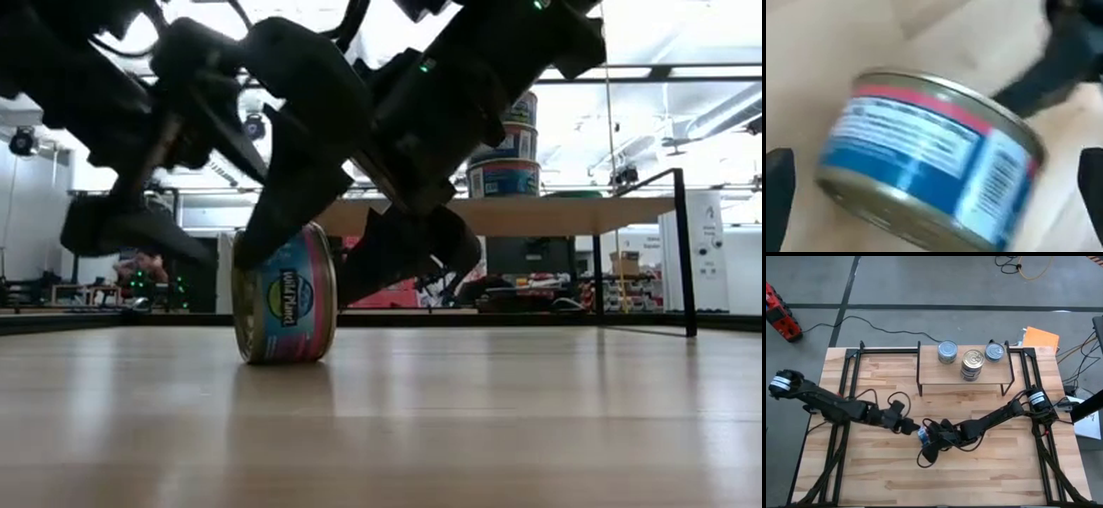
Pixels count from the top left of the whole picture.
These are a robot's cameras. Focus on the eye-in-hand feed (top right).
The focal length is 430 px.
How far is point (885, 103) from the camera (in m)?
0.14
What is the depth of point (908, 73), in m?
0.15
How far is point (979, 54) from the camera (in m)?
0.28
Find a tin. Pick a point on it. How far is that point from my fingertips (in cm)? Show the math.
Where the fingertips would meet: at (939, 166), depth ≈ 11.0 cm
Tin: at (929, 166), depth ≈ 13.5 cm
Forward = object depth - fingertip depth = 13.5 - 11.0 = 2.5 cm
Right of the fingertips ≈ -0.1 cm
Down from the fingertips ≈ 0.5 cm
Straight-line distance = √(forward² + right² + down²) = √(2.5² + (-0.1)² + 0.5²) = 2.6 cm
